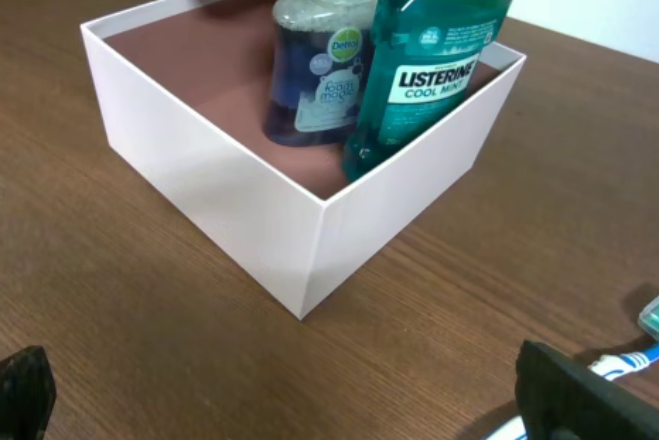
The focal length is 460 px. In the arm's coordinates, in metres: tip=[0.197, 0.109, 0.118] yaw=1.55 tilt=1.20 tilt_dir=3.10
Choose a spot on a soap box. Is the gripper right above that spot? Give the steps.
Soap box: pixel (300, 224)
Going straight down, the gripper lands: below the picture
Error right in the picture ≈ 0.015 m
Error up in the picture ≈ 0.091 m
Picture right, in the arm's axes = (cos(yaw), sin(yaw)) = (cos(1.55), sin(1.55)) = (0.021, 1.000)
Picture up, in the arm's axes = (-sin(yaw), cos(yaw)) = (-1.000, 0.021)
Move = error right × picture right + error up × picture up = 0.015 × (0.021, 1.000) + 0.091 × (-1.000, 0.021) = (-0.091, 0.017) m
Goal = tip + move = (0.197, 0.109) + (-0.091, 0.017) = (0.106, 0.126) m
Distance to move = √((-0.091)² + 0.017²) = 0.093 m
Lined up (within 0.02 m)? 0.093 ≥ 0.02, so no
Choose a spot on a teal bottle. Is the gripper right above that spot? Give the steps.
Teal bottle: pixel (444, 4)
Going straight down, the gripper lands: below the picture
Error right in the picture ≈ 0.084 m
Error up in the picture ≈ 0.191 m
Picture right, in the arm's axes = (cos(yaw), sin(yaw)) = (cos(1.55), sin(1.55)) = (0.021, 1.000)
Picture up, in the arm's axes = (-sin(yaw), cos(yaw)) = (-1.000, 0.021)
Move = error right × picture right + error up × picture up = 0.084 × (0.021, 1.000) + 0.191 × (-1.000, 0.021) = (-0.189, 0.088) m
Goal = tip + move = (0.197, 0.109) + (-0.189, 0.088) = (0.008, 0.197) m
Distance to move = √((-0.189)² + 0.088²) = 0.208 m
Lined up (within 0.02 m)? 0.208 ≥ 0.02, so no
